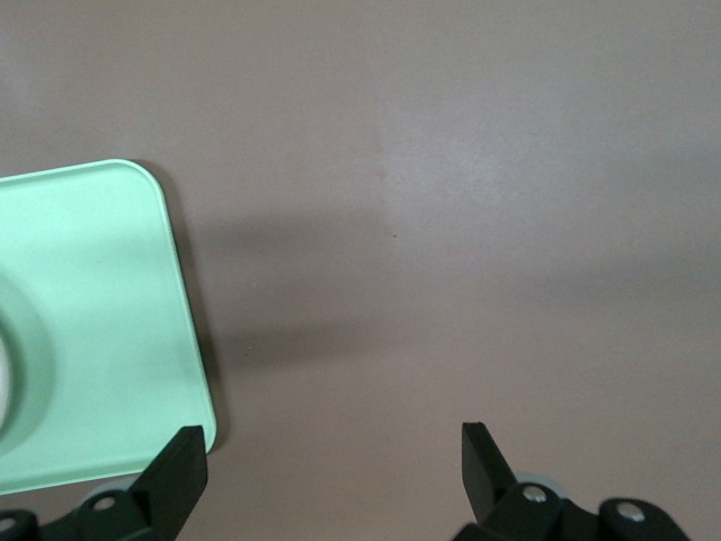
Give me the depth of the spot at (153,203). 35.3 centimeters
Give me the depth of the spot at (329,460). 38.8 centimeters
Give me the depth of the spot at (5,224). 35.6 centimeters
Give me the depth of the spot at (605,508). 9.7 centimeters
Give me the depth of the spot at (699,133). 34.7 centimeters
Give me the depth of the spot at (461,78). 34.1 centimeters
